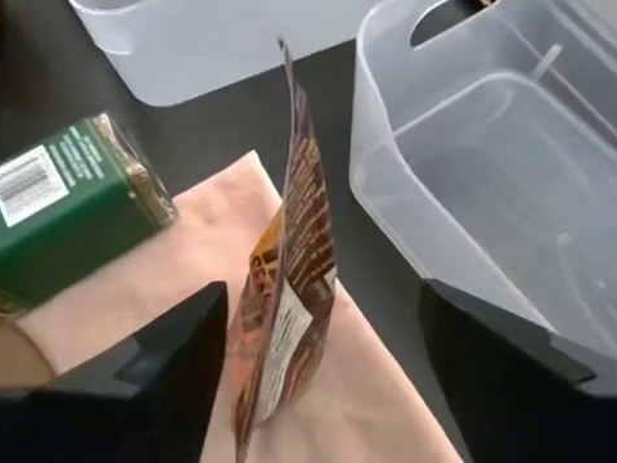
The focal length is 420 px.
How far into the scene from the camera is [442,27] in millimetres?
247

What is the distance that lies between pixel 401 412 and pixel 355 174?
0.326ft

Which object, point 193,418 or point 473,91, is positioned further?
point 473,91

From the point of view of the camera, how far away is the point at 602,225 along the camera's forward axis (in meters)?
0.202

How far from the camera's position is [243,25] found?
18.6 centimetres

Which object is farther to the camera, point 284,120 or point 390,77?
point 284,120

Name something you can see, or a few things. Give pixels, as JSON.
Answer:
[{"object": "brown-orange packet", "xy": [287, 296]}]

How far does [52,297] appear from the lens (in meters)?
0.169

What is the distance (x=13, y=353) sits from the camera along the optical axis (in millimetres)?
136

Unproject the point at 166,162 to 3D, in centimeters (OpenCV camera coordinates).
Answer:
(-7.1, -3.4, 20.3)

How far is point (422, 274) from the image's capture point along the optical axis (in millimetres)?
186

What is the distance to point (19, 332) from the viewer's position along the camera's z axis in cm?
14.9

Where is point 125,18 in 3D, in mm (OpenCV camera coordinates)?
(-70, -81, 153)

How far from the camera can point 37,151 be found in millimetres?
153

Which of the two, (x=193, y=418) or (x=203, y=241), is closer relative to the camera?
(x=193, y=418)

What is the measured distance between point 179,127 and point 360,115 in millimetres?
105

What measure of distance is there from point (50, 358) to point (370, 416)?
0.130 m

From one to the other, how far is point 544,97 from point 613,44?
36 mm
